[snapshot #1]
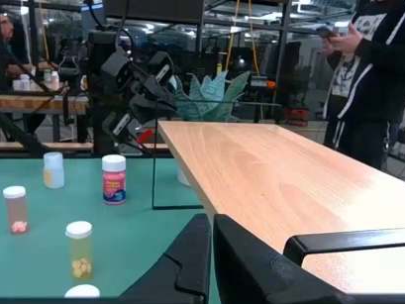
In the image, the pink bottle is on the left.
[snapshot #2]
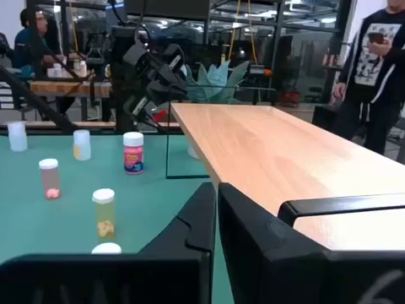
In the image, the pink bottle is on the left.
